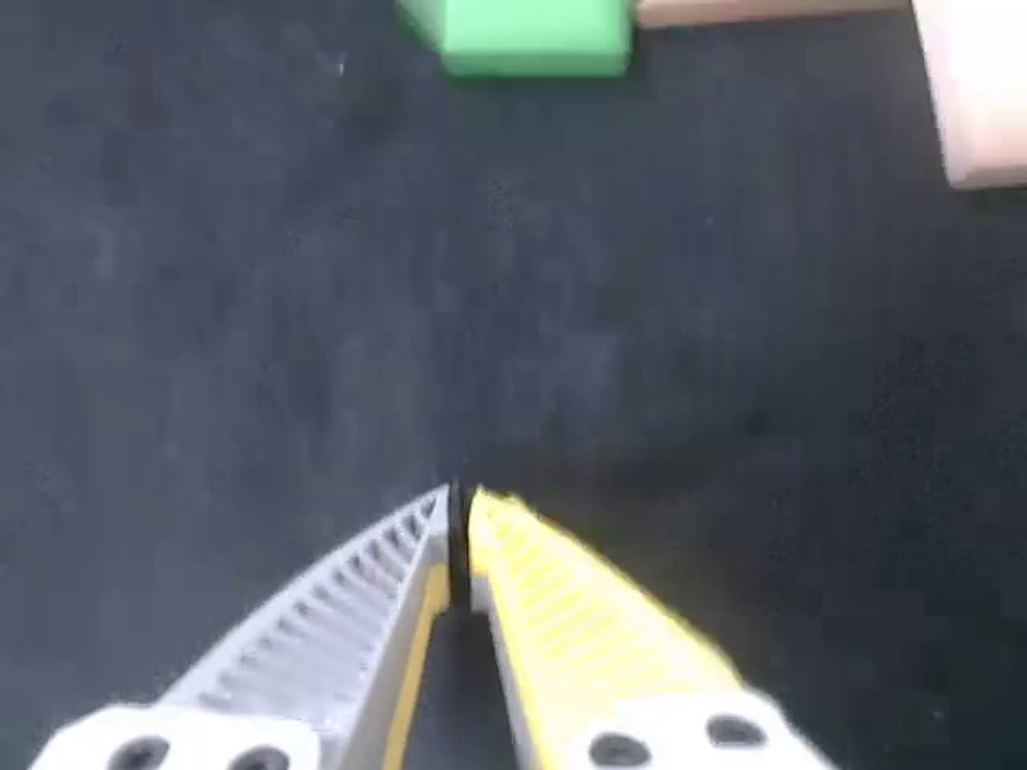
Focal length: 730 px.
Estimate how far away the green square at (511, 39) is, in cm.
13.6
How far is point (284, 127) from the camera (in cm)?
13.5
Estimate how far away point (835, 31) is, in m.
0.14
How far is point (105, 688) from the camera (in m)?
0.13
